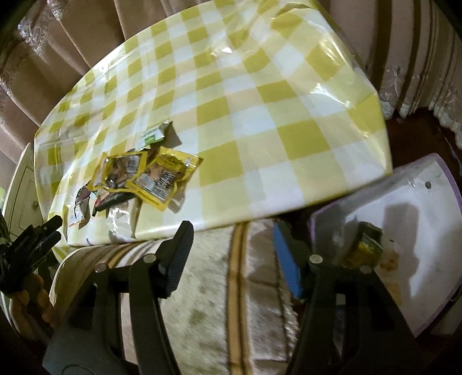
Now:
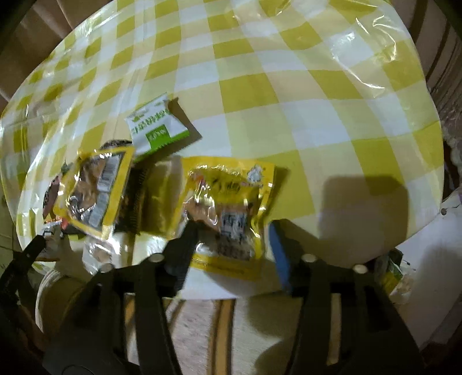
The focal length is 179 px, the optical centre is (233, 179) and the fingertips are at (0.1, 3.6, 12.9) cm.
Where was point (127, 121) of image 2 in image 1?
[142, 139]
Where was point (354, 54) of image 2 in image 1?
[291, 63]
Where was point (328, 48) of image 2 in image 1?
[274, 64]
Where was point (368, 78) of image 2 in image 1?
[304, 79]
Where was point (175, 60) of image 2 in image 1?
[171, 94]
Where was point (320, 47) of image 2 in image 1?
[269, 66]
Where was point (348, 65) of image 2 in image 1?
[288, 73]
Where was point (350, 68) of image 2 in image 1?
[291, 75]
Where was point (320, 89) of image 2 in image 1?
[260, 98]
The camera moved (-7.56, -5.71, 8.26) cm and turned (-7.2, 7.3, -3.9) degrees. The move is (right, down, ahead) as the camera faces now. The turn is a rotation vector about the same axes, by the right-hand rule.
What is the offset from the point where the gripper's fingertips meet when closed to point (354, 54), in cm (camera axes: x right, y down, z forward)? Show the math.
Same point in image 1: (291, 63)
Lens distortion: too large to triangulate
Depth by eye: about 14.8 cm
Right of the camera: about 16.0 cm
Down from the camera: about -16.6 cm
From the fingertips = (right, down, depth) - fingertips = (16.0, -16.6, 14.8) - (0.1, 3.6, 12.9) = (15.9, -20.2, 1.9) cm
Is that point where the fingertips would close? no
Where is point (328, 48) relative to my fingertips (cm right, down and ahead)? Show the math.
Same point in image 1: (274, 64)
Lens distortion: too large to triangulate
Depth by eye: about 17.3 cm
Right of the camera: about 13.4 cm
Down from the camera: about -18.7 cm
From the fingertips = (right, down, depth) - fingertips = (13.4, -18.7, 17.3) - (0.1, 3.6, 12.9) = (13.3, -22.3, 4.4) cm
Is that point where the fingertips would close? no
